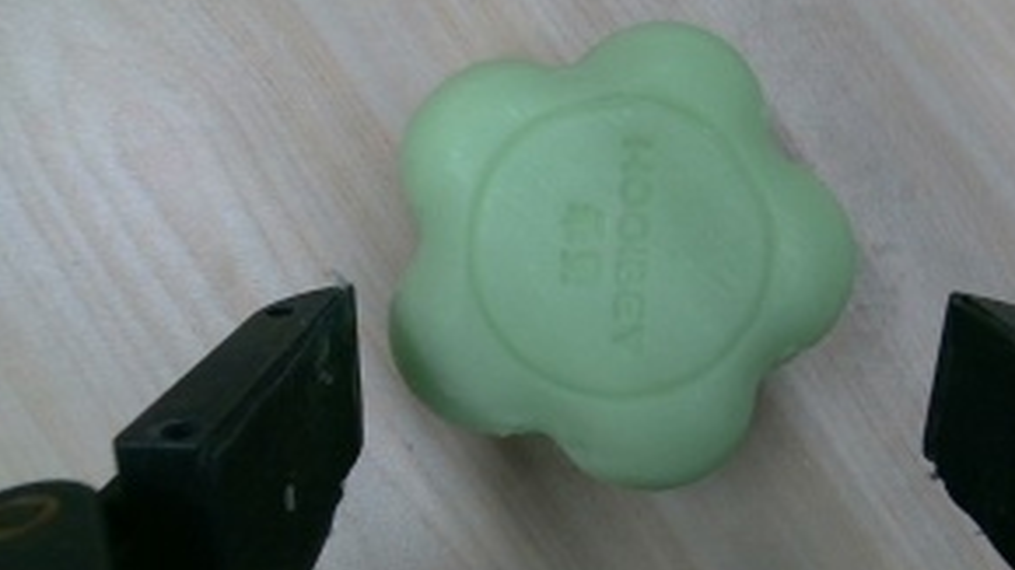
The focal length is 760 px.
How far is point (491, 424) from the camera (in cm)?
9.8
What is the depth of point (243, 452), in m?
0.07
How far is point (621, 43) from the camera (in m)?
0.10
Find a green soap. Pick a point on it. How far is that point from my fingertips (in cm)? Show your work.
Where the fingertips would meet: at (628, 330), depth ≈ 11.2 cm
Green soap: at (628, 271), depth ≈ 9.5 cm
Forward = object depth - fingertip depth = 9.5 - 11.2 = -1.7 cm
Right of the fingertips ≈ -0.1 cm
Down from the fingertips ≈ -0.9 cm
Straight-line distance = sqrt(forward^2 + right^2 + down^2) = sqrt((-1.7)^2 + (-0.1)^2 + (-0.9)^2) = 1.9 cm
